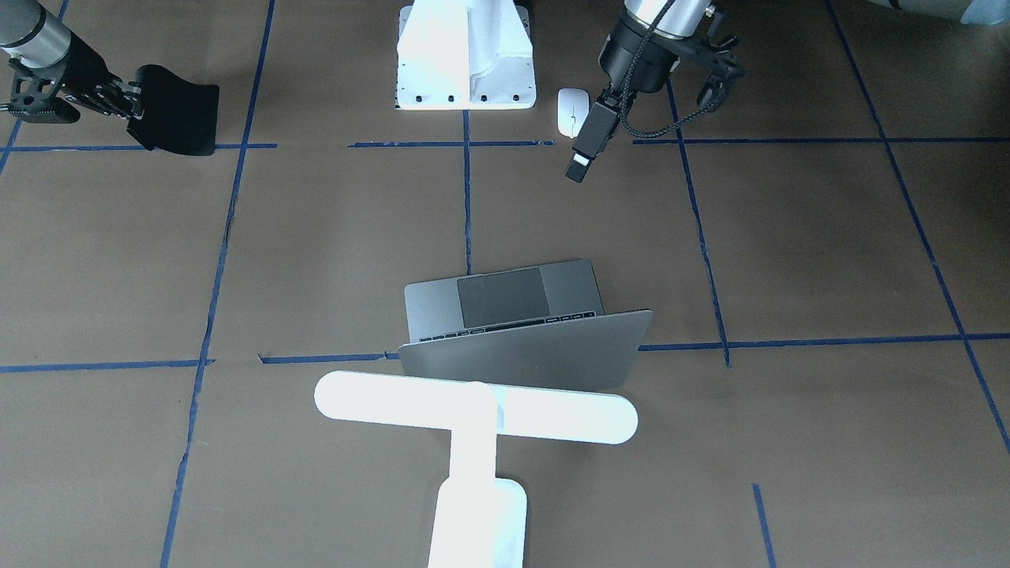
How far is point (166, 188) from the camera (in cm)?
92.9
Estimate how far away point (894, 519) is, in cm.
75.9
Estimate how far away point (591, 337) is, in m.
0.668
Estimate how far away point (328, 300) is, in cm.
86.2
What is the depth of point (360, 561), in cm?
71.5
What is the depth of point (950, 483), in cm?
78.5
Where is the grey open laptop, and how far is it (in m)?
(552, 330), 0.641 m
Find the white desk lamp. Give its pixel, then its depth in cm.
(480, 522), 41.7 cm
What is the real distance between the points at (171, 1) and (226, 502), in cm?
100.4
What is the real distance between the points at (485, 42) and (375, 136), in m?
0.261
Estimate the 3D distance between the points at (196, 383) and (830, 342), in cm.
98.0
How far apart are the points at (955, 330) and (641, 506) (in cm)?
60.3
